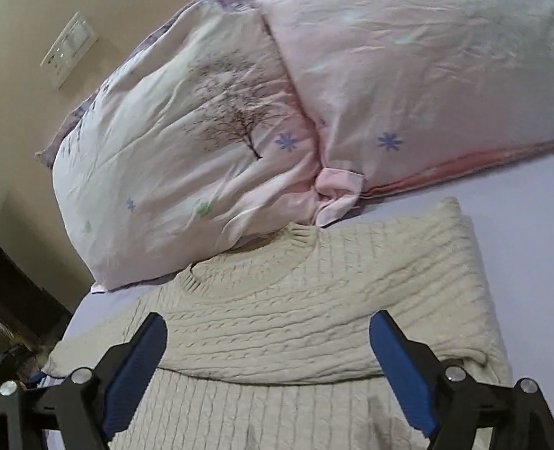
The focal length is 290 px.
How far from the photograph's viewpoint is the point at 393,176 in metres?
0.303

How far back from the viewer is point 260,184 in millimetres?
314

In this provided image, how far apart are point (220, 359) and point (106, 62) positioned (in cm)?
50.7

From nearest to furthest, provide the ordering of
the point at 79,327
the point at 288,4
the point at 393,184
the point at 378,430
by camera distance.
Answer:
the point at 378,430 → the point at 288,4 → the point at 393,184 → the point at 79,327

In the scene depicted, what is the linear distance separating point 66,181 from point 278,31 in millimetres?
401

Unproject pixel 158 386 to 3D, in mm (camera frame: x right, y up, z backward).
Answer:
(-126, -171, -255)

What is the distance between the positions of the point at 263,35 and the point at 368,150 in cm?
17.3

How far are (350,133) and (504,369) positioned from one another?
0.826 feet

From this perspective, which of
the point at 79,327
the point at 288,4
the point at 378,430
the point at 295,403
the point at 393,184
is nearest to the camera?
the point at 378,430

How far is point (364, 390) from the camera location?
0.170 meters

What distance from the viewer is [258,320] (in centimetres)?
26.6

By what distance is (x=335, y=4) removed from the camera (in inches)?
8.51

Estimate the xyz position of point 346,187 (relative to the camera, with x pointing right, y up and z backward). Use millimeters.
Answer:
(75, 41, -308)

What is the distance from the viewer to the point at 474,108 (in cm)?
22.4

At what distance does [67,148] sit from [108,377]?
466 mm

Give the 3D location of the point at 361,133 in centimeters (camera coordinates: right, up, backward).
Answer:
(8.6, 9.4, -27.8)

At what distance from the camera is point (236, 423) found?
189 millimetres

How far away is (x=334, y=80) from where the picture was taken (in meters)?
0.258

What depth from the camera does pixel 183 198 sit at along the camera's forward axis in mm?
332

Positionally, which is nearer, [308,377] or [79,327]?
[308,377]

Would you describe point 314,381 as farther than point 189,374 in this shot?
No

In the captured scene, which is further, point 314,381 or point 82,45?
point 82,45

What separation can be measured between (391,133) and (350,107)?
4.9 centimetres
